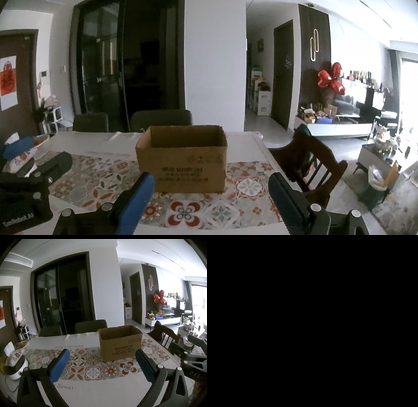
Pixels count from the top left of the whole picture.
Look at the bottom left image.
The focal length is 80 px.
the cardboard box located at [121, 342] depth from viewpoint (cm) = 38.6
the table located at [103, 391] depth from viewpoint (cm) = 24.9
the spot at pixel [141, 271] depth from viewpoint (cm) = 200.9
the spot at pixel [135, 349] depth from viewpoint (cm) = 41.6
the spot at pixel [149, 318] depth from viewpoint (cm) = 215.5
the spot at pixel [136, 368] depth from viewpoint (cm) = 34.8
